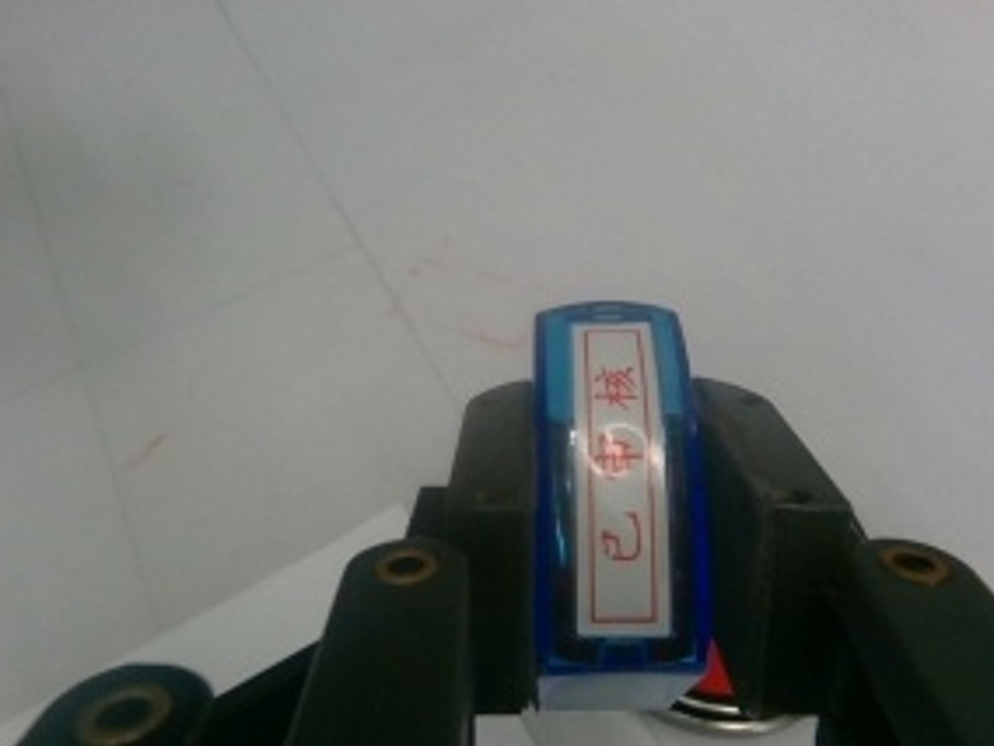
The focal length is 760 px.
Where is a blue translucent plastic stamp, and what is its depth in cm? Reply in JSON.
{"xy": [621, 502], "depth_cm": 8.5}
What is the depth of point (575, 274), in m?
0.236
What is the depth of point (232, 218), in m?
0.257
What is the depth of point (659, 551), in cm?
8.3
